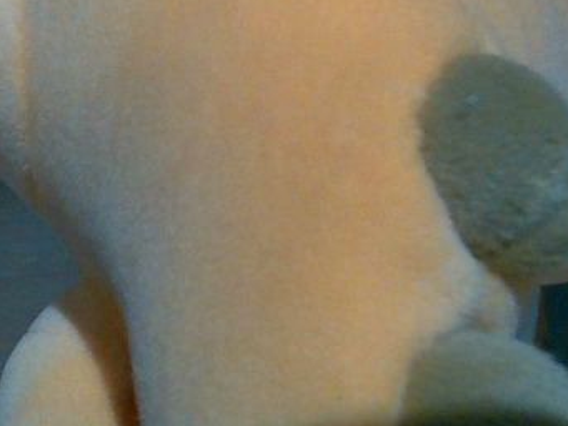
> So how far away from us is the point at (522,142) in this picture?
65 millimeters
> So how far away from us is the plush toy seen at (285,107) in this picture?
66 millimeters
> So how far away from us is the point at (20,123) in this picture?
90 millimeters
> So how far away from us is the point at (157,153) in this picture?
71 millimeters
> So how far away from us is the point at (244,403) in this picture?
63 millimeters
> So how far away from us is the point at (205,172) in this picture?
67 millimeters
